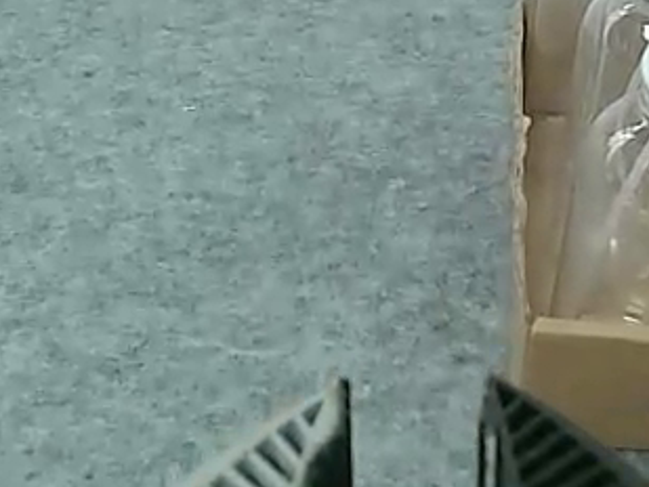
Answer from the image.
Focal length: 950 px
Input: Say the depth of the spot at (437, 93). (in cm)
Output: approx. 36.2 centimeters
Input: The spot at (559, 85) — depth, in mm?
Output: approx. 332 millimeters
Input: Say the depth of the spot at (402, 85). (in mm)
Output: approx. 367 millimeters
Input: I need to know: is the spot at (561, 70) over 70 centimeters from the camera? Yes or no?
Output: no
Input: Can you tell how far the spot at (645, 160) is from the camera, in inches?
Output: approx. 8.1 inches
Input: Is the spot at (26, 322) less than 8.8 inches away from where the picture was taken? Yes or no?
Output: no
